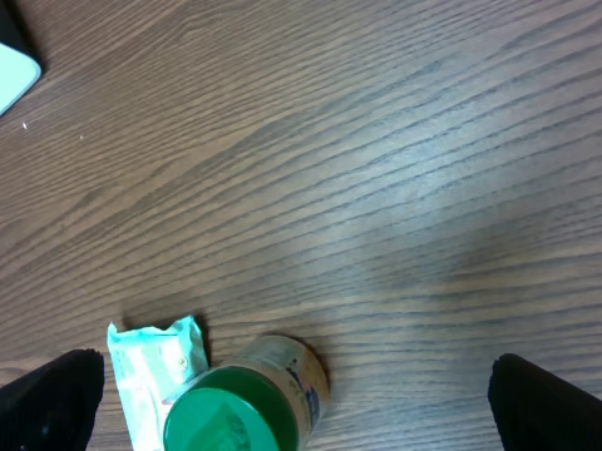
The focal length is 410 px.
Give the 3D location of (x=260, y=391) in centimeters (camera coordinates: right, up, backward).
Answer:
(-2.0, -8.0, -19.6)

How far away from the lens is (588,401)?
0.07 meters

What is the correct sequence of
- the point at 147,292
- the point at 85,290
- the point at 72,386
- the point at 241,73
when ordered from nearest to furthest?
the point at 72,386, the point at 241,73, the point at 147,292, the point at 85,290

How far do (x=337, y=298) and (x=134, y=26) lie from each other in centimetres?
24.5

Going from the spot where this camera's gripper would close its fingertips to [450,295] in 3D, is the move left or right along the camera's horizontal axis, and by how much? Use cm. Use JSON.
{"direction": "right", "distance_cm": 8.7}

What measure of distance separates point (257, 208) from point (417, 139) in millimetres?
110

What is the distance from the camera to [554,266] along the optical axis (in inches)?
8.52

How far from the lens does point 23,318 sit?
355 mm

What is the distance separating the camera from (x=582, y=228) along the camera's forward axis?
0.21 meters

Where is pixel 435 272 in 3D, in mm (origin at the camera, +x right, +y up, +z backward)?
(78, -27, -237)

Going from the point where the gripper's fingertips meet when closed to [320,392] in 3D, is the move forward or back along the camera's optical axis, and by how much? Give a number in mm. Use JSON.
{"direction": "forward", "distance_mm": 148}

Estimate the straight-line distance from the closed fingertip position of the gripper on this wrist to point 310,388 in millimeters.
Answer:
147

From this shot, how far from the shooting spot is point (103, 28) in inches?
12.06

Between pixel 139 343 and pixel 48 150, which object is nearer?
pixel 139 343

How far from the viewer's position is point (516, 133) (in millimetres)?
218

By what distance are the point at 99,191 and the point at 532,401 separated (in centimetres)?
31.9

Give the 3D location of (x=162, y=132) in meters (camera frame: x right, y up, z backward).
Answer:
(-0.101, 0.068, -0.294)

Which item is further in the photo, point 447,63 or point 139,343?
point 139,343

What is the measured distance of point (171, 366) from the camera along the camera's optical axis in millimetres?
270

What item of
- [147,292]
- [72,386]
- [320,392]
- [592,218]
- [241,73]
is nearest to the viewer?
[72,386]

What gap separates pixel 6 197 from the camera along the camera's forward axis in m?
0.35

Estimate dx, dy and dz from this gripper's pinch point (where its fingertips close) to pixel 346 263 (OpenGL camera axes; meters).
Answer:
(0.029, 0.011, -0.159)

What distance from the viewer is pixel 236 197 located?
0.28 m

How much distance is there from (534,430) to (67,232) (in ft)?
1.14

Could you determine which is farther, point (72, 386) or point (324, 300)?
point (324, 300)

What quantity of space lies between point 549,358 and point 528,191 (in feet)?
0.30

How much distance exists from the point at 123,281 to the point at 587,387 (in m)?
0.31
